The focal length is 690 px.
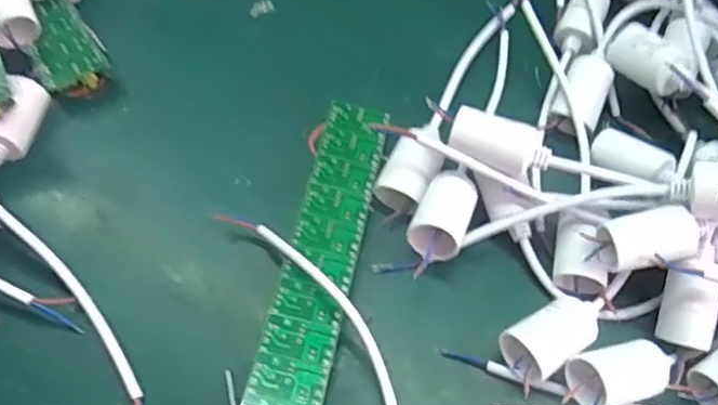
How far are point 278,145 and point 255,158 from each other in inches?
0.65

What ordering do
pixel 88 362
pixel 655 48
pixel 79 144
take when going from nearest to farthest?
pixel 88 362 → pixel 655 48 → pixel 79 144

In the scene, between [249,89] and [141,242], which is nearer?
[141,242]

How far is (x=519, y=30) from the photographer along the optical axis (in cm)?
46.4

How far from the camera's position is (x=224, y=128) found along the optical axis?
0.439 m

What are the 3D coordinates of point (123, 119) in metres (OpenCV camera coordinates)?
(-0.143, -0.051, 0.441)

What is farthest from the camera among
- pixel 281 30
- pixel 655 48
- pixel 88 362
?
pixel 281 30

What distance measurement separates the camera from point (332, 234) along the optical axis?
37.6 centimetres

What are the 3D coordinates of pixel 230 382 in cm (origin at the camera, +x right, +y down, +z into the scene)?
(-6.3, 9.0, 35.0)

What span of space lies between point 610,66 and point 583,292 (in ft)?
0.487

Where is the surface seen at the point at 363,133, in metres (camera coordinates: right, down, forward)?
(0.003, -0.041, 0.415)

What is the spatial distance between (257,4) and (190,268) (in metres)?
0.201

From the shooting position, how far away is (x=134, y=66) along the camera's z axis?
18.10 inches

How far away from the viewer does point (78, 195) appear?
414 mm

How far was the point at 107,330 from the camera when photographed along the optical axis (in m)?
0.364

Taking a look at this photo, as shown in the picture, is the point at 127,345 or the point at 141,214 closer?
the point at 127,345

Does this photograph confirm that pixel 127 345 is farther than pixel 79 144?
No

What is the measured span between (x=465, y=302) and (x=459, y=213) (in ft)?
0.161

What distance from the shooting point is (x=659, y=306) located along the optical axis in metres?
0.355

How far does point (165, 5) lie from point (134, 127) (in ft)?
0.336

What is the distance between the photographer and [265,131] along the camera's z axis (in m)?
0.440

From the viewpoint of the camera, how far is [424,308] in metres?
0.372
